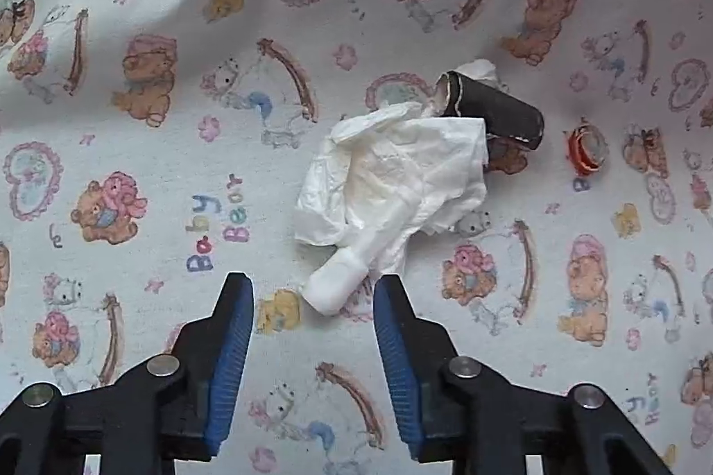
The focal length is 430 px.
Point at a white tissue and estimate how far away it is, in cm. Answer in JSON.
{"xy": [394, 171], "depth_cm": 14.3}
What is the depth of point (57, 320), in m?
0.142
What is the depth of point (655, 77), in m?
0.155
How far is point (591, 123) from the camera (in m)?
0.174
